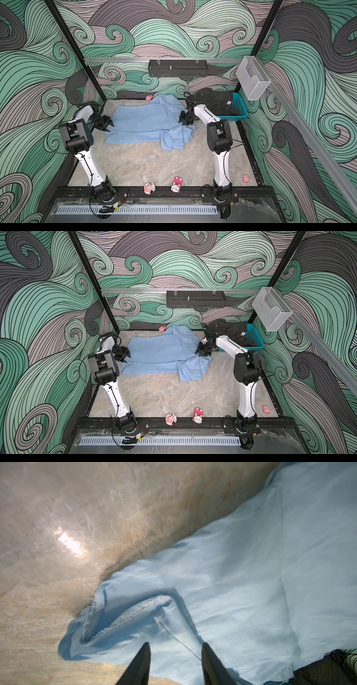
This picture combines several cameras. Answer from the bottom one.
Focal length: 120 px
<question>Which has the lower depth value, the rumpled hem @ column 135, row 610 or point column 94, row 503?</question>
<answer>point column 94, row 503</answer>
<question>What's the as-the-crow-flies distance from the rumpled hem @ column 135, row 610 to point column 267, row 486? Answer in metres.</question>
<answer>0.143 m</answer>
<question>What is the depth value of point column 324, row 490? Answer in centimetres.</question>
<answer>9.9 cm</answer>
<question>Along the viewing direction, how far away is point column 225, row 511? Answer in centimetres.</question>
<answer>9.5 cm</answer>
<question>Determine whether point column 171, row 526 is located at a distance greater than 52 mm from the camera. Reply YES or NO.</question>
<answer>YES</answer>
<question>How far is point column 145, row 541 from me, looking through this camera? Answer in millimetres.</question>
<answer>97 mm</answer>
